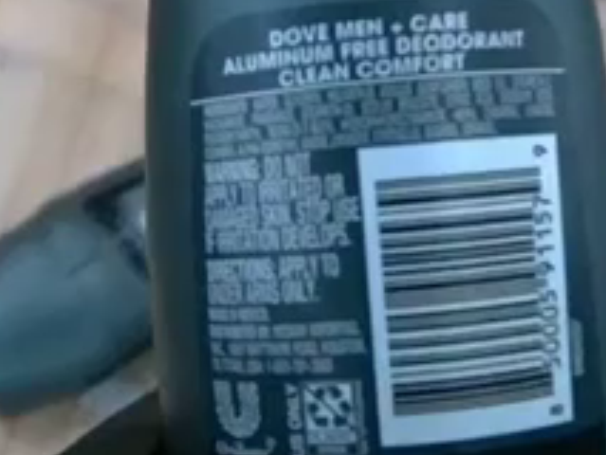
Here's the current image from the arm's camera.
what is distance of the point at x=362, y=206 to the camera
Measure in inches. Answer in a sentence. -> Measured from the camera, the point at x=362, y=206 is 2.7 in away.
How far into the scene is the point at x=248, y=41, counting from the camera in inches? Answer in a sentence. -> The distance from the camera to the point at x=248, y=41 is 2.9 in.
depth from camera for the grey deodorant tube @ x=382, y=211
Measure in inches. Answer in a sentence. -> From the viewpoint of this photo, the grey deodorant tube @ x=382, y=211 is 2.7 in away.
The point at x=64, y=274: less than 5 in from camera? -> No.
Where along the depth axis is the point at x=431, y=376, counting from the camera in inches? Answer in a sentence. -> Relative to the camera, the point at x=431, y=376 sits at a depth of 2.7 in.
